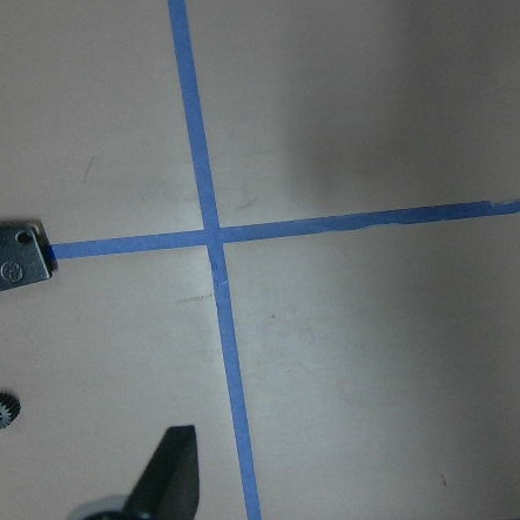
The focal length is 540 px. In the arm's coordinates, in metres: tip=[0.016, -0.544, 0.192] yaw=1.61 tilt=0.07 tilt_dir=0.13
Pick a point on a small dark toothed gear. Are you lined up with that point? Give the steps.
Small dark toothed gear: pixel (0, 411)
Going straight down, the gripper lands at: (336, 273)
Gap right in the picture: about -0.227 m
Gap up in the picture: about -0.089 m
Picture right, in the arm's axes = (cos(yaw), sin(yaw)) = (cos(1.61), sin(1.61)) = (-0.039, 0.999)
Picture up, in the arm's axes = (-sin(yaw), cos(yaw)) = (-0.999, -0.039)
Move = gap right * picture right + gap up * picture up = -0.227 * (-0.039, 0.999) + (-0.089) * (-0.999, -0.039) = (0.098, -0.223) m
Goal = tip + move = (0.016, -0.544) + (0.098, -0.223) = (0.114, -0.767) m
Length of the move = sqrt(0.098^2 + (-0.223)^2) = 0.244 m
Lined up (within 0.02 m)? 0.244 >= 0.02, so no
